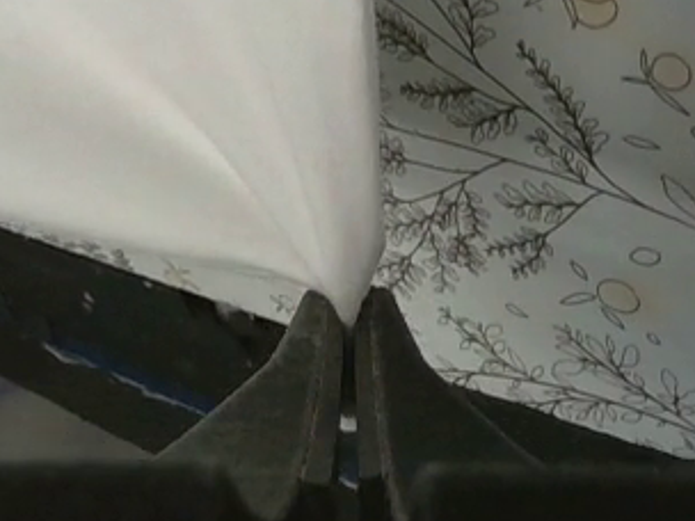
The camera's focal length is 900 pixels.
The surface at [497, 359] lies at roughly 8.7 inches from the camera.
The depth of the surface at [451, 103] is 7.0 inches.
The surface at [616, 37] has a depth from the camera of 5.8 inches.
The camera sees the surface at [654, 339] at a depth of 7.3 inches.
Judging by eye, the surface at [456, 69] is 6.7 inches from the camera.
Between the surface at [654, 339] and the surface at [497, 359], the distance is 1.8 inches.
